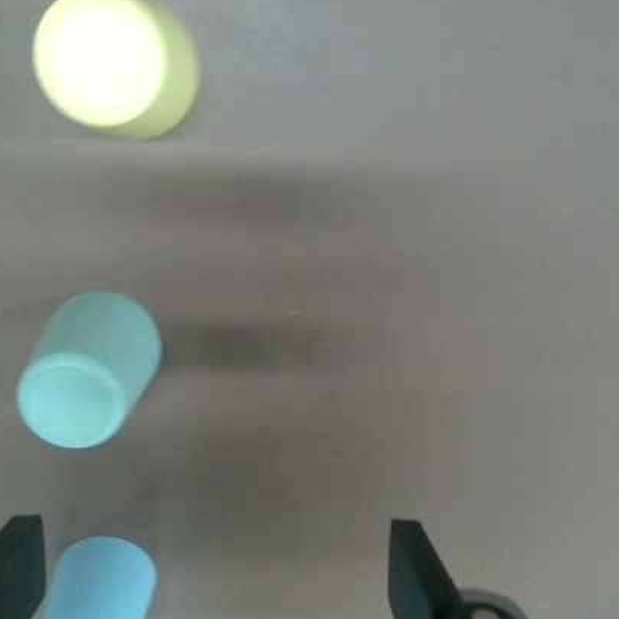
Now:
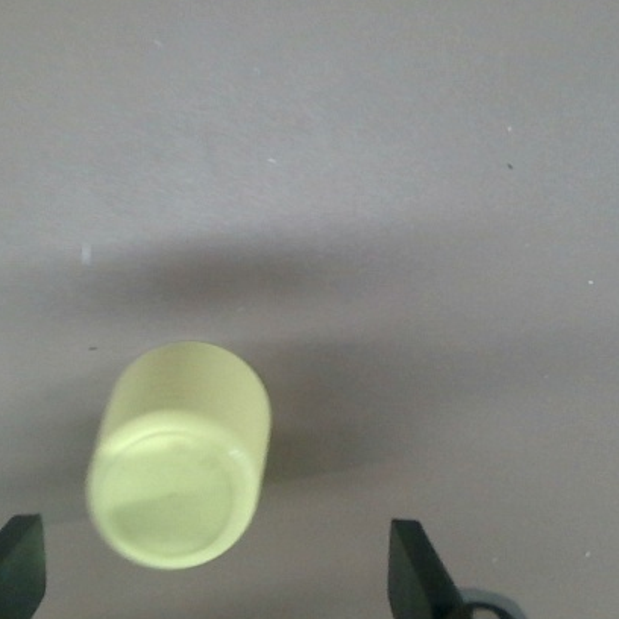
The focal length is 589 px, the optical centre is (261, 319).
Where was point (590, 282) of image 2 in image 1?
[484, 28]
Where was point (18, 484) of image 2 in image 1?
out of view
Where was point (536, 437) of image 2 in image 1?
[409, 154]
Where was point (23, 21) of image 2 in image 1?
out of view
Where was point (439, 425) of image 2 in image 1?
[333, 123]
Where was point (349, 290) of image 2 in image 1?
out of view
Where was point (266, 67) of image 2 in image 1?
out of view
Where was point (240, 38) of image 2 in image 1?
out of view
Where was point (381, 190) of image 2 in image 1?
out of view
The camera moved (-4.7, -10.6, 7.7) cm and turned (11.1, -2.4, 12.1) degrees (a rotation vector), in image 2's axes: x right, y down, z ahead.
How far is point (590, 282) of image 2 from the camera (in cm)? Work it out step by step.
Same point in image 1: (484, 28)
Lens distortion: small
With the camera's turn undone = (484, 28) rotated by (-11.1, 2.4, -12.1) degrees = (443, 116)
Shift in y = 116 - 282 = -166 px
Pixels from centre = 116 - 319 = -203 px
Depth = (focal length × move down - pixels from centre × move ahead) / shift = (589 × (-10.6) - (-203) × 7.7) / (-166) = (-6243.4 - (-1563.1)) / (-166) = -4680.3 / (-166) = 28.2 cm
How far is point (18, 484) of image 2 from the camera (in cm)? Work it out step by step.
Same point in image 1: out of view, so can't triangulate
Estimated depth ≈ 27.6 cm
